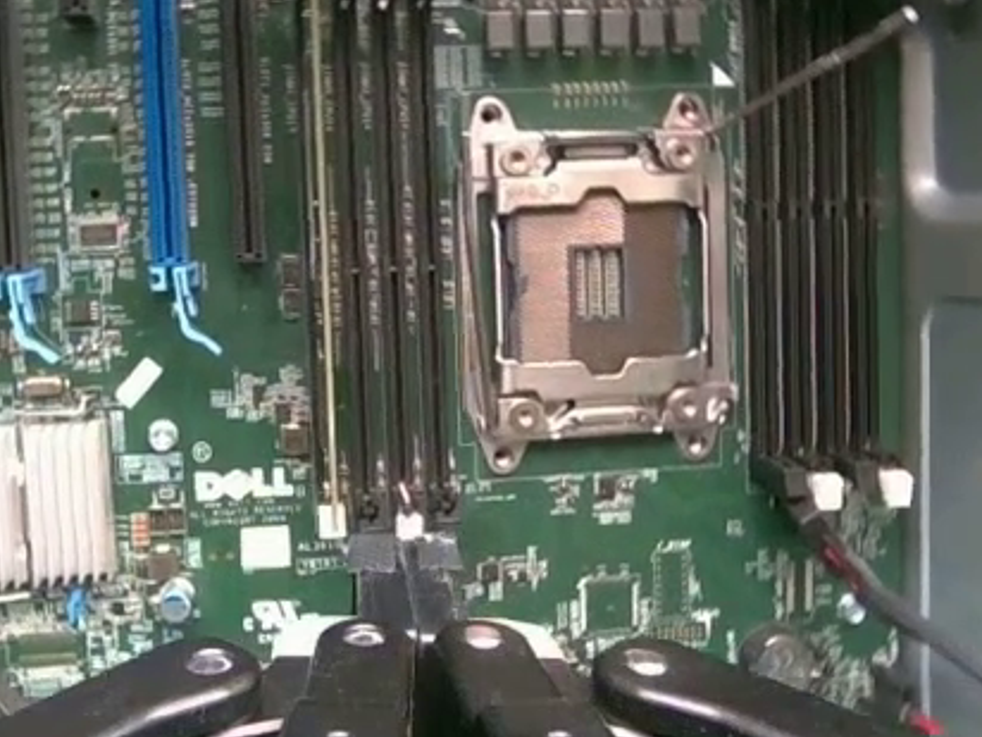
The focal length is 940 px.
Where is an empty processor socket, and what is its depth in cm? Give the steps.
Position in the image: (597, 268)
Endpoints: (588, 132), (602, 434)
Apparent size = sqrt((602 - 588)^2 + (434 - 132)^2) = 302 px
True size: about 8.3 cm
Depth = focal length * true size / apparent size = 940 * 8.3 / 302 = 25.8 cm
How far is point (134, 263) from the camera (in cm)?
25.1
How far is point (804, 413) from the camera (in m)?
0.265
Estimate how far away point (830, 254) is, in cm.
26.3
